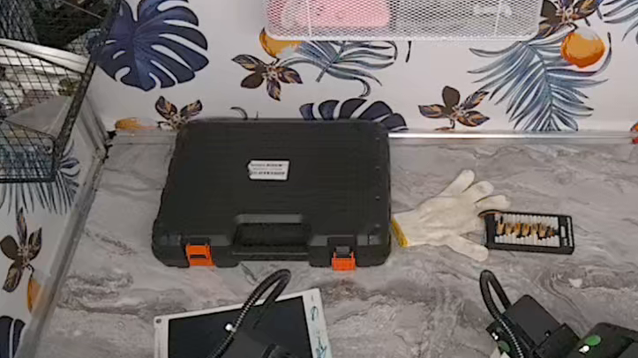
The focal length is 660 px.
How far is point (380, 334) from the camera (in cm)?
99.0
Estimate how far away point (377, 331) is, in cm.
99.1
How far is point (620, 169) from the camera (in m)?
1.20
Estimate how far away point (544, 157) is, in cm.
122.2
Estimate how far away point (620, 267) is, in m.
1.07
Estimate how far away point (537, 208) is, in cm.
114.2
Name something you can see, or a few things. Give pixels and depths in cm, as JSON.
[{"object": "black screwdriver bit box", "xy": [554, 234], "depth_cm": 108.1}, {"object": "white knit work glove", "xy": [453, 217], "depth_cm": 112.1}, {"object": "black plastic tool case", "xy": [263, 191], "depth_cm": 108.2}]
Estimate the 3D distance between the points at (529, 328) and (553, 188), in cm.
53.0
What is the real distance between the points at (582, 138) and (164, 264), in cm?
80.8
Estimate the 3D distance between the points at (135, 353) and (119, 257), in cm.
18.7
